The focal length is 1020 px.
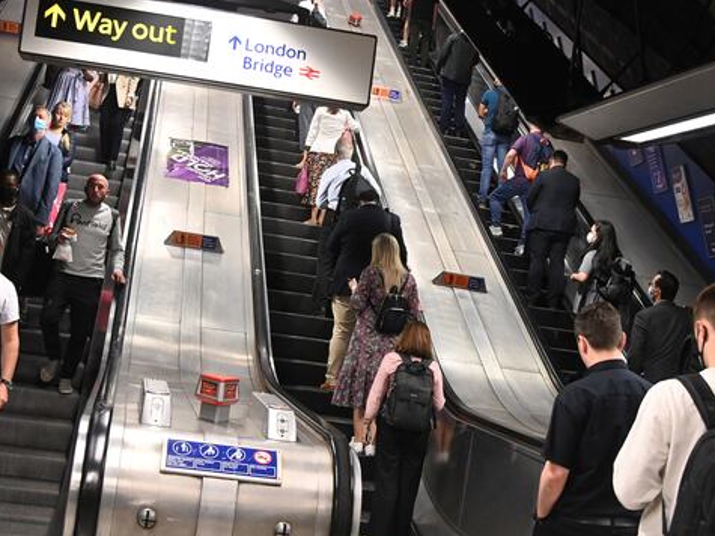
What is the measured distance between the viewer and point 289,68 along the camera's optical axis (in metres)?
7.81

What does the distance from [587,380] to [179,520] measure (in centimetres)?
214

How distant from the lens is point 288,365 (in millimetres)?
9644

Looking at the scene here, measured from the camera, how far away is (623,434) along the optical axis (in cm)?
414

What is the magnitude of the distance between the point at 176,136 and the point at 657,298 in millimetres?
7123

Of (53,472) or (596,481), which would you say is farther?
(53,472)

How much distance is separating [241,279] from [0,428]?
10.9 feet

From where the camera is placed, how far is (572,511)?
4.07m

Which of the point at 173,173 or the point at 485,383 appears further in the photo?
the point at 173,173

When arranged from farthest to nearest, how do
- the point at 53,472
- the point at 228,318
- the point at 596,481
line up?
the point at 228,318 > the point at 53,472 > the point at 596,481

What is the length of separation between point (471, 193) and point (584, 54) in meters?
4.59

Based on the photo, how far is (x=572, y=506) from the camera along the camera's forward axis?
13.4 feet

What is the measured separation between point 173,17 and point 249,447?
3796 mm

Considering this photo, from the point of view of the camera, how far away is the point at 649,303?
1186 cm

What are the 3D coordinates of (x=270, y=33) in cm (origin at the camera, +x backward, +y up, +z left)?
(-781, 178, 67)

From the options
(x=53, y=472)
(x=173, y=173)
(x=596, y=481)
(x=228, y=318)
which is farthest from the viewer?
(x=173, y=173)

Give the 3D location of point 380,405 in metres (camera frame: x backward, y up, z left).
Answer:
(-7.23, -0.98, -0.16)

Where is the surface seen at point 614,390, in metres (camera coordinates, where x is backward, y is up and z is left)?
(-4.13, -0.49, -1.02)

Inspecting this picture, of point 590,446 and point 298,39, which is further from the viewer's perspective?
point 298,39

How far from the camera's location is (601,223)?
1089 centimetres

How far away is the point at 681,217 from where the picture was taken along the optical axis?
14.2 meters

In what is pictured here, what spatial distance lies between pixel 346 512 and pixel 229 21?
4.16 metres

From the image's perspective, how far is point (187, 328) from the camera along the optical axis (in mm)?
8986
